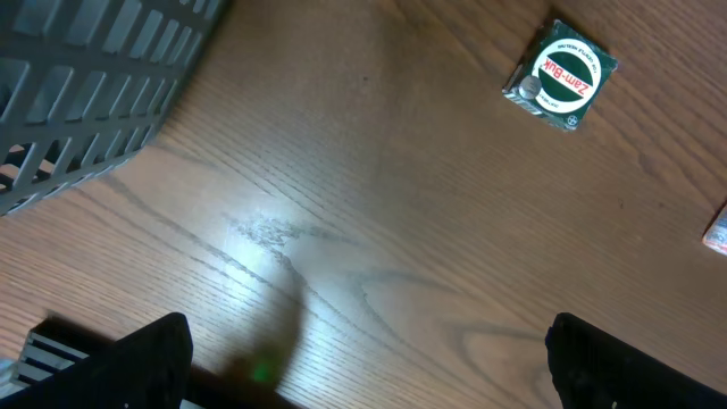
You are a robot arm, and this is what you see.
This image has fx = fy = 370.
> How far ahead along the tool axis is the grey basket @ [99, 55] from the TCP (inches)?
~4.0 inches
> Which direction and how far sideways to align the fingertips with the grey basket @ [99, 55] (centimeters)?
left 11.6 centimeters
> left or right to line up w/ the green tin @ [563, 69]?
right
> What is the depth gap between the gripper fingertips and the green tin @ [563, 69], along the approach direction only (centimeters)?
~23.3 centimeters
